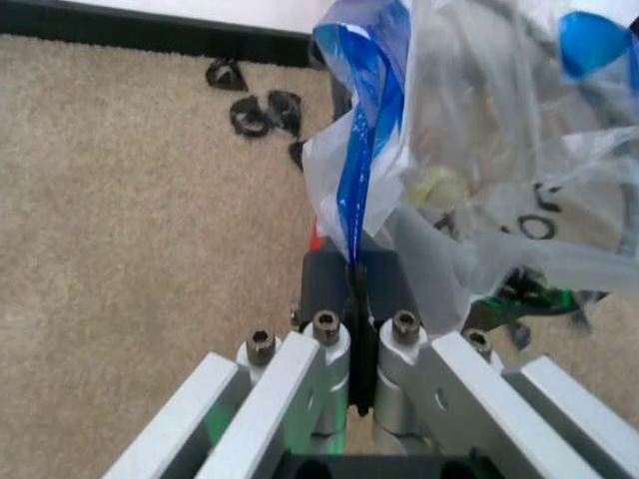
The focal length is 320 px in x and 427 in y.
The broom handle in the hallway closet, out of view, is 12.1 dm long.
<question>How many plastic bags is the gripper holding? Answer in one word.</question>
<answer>One</answer>
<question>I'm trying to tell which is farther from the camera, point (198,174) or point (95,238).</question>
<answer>point (198,174)</answer>
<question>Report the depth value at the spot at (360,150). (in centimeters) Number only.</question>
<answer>12.3</answer>
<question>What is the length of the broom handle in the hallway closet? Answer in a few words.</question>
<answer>12.1 dm</answer>
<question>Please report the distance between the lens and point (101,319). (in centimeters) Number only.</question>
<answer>37.4</answer>
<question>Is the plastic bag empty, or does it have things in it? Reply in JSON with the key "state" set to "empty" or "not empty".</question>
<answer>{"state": "not empty"}</answer>
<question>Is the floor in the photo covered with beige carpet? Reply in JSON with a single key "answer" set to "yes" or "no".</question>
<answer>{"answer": "yes"}</answer>
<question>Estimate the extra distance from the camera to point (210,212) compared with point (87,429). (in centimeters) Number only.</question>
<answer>11.7</answer>
